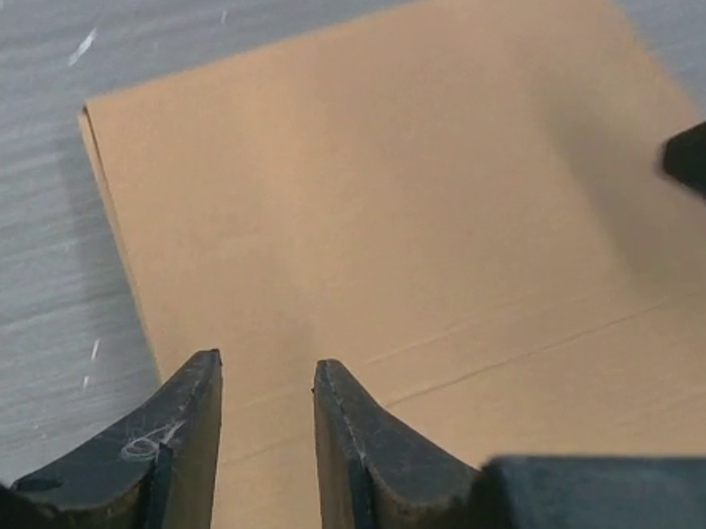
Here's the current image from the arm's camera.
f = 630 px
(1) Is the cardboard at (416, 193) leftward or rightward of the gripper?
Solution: right
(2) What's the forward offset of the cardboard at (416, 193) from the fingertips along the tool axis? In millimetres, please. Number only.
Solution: 133
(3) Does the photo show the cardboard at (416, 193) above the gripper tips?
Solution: yes
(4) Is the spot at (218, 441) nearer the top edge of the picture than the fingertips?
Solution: no
